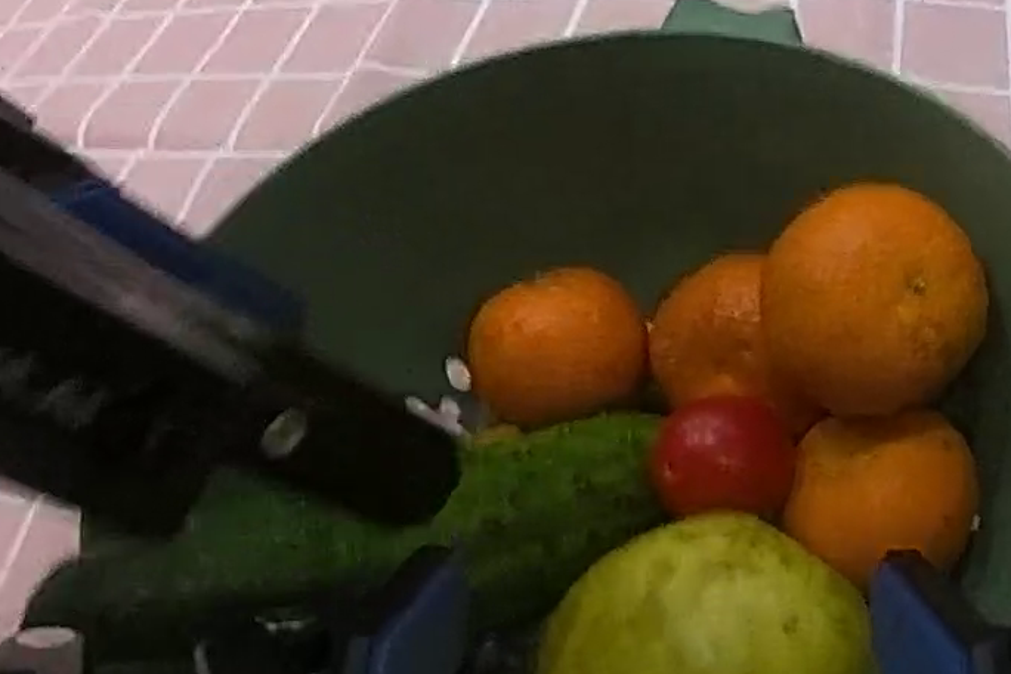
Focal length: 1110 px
The orange at (872,290) is approximately 4.5 cm in width.
distance from the red fruit at (724,457) to the orange at (872,290) is roughly 4.4 cm
